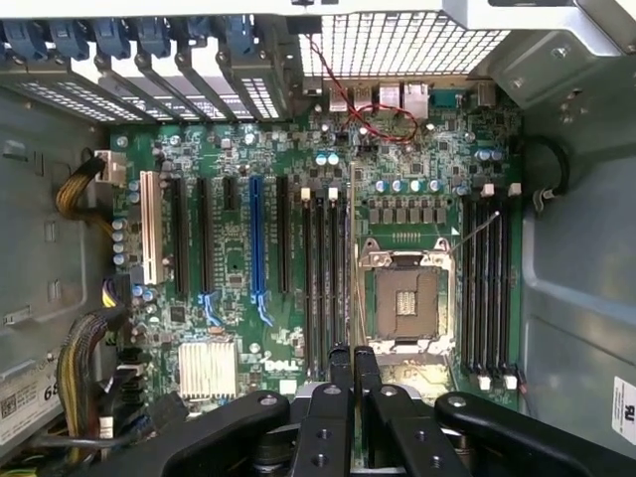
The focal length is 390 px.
(1) Hey, which is nearer the camera, pixel (317, 399) or pixel (521, 239)? Tell me briefly.
Solution: Going with pixel (317, 399).
(2) Checking: how far is the slot group near (321, 279) from my camera right now? Tell me briefly.
Solution: Close to 30.8 cm.
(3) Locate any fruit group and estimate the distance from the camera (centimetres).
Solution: The camera can't see the fruit group from here.
(4) Give the pixel coordinates of the processor socket.
Solution: (405, 298)
(5) Looking at this photo, what's the depth of pixel (456, 153)? Tell me briefly.
Solution: About 30.3 cm from the camera.
